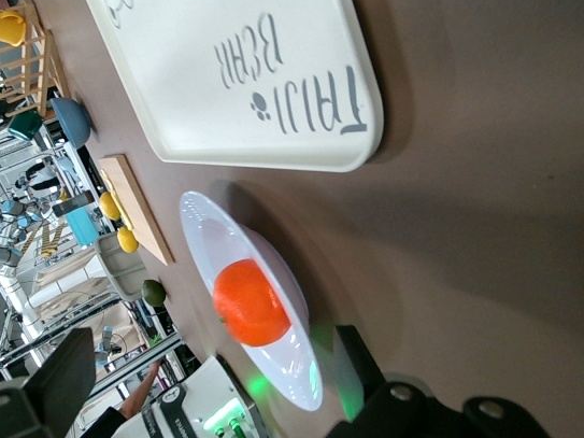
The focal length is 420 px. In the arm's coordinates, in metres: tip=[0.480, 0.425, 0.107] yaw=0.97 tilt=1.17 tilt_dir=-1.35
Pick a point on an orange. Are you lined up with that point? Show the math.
Orange: at (251, 309)
Spot straight below the gripper: (400, 216)
Offset right in the picture ≈ -0.056 m
Offset up in the picture ≈ -0.155 m
Picture right, in the arm's axes = (cos(yaw), sin(yaw)) = (cos(0.97), sin(0.97)) = (0.565, 0.825)
Picture up, in the arm's axes = (-sin(yaw), cos(yaw)) = (-0.825, 0.565)
Move = offset right · picture right + offset up · picture up = -0.056 · (0.565, 0.825) + (-0.155) · (-0.825, 0.565) = (0.096, -0.134) m
Goal = tip + move = (0.480, 0.425) + (0.096, -0.134) = (0.576, 0.291) m
Length of the move = √(0.096² + (-0.134)²) = 0.165 m
Lined up (within 0.02 m)? 0.165 ≥ 0.02, so no
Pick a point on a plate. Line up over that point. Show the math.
Plate: at (219, 241)
Spot straight below the gripper: (400, 216)
Offset right in the picture ≈ -0.149 m
Offset up in the picture ≈ -0.195 m
Picture right, in the arm's axes = (cos(yaw), sin(yaw)) = (cos(0.97), sin(0.97)) = (0.565, 0.825)
Picture up, in the arm's axes = (-sin(yaw), cos(yaw)) = (-0.825, 0.565)
Move = offset right · picture right + offset up · picture up = -0.149 · (0.565, 0.825) + (-0.195) · (-0.825, 0.565) = (0.077, -0.233) m
Goal = tip + move = (0.480, 0.425) + (0.077, -0.233) = (0.557, 0.192) m
Length of the move = √(0.077² + (-0.233)²) = 0.245 m
Lined up before moving (within 0.02 m)? 0.245 ≥ 0.02, so no
